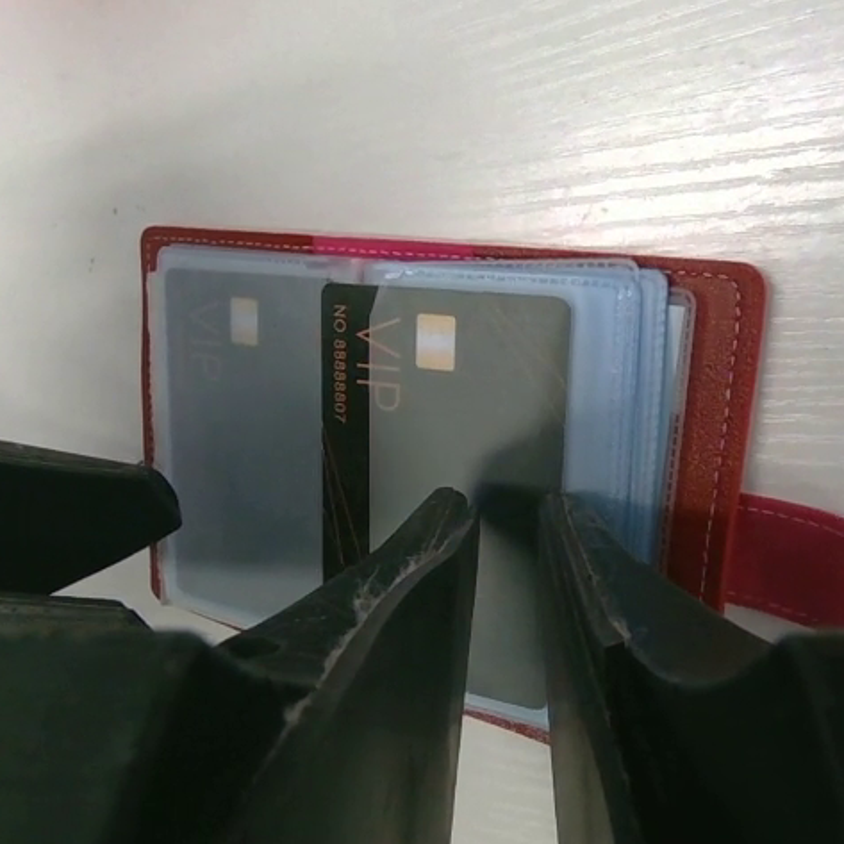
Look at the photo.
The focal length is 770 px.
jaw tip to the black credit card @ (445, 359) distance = 0.033 meters
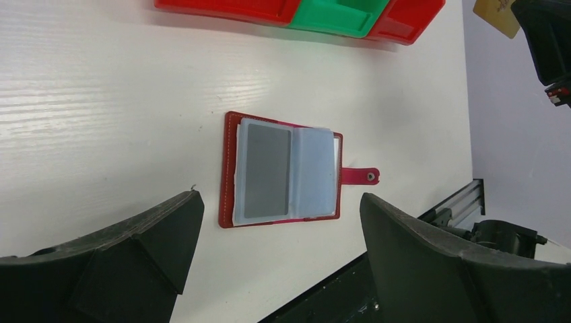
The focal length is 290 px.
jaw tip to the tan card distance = 0.298 meters
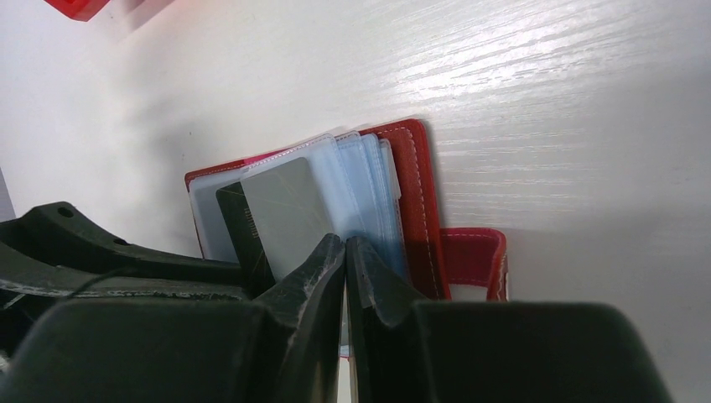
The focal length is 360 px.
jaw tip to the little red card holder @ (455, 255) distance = 0.044 meters
